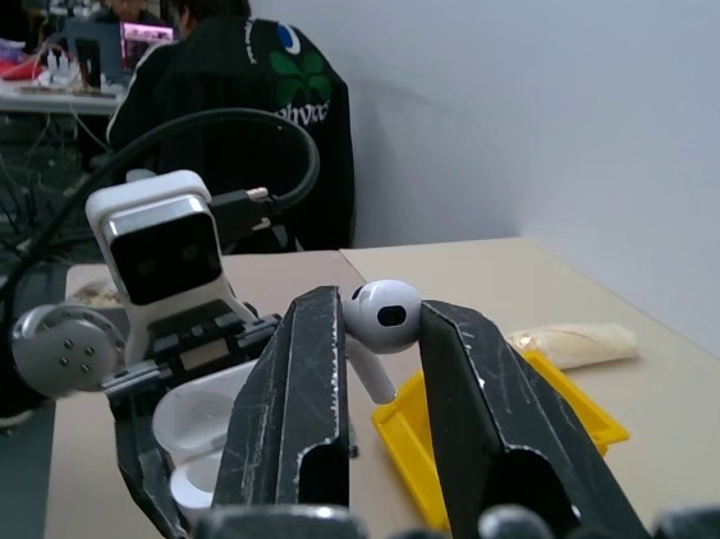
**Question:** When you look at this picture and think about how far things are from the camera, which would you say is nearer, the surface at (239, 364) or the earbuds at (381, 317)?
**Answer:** Closer: the earbuds at (381, 317)

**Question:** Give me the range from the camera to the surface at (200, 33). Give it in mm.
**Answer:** It's about 1115 millimeters away.

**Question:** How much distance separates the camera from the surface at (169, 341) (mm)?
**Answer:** Around 207 millimeters.

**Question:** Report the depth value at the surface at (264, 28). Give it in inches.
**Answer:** That's 45.8 inches.

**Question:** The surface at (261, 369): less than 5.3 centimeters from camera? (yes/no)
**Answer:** no

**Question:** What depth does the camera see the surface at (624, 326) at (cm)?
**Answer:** The depth is 70.6 centimeters.

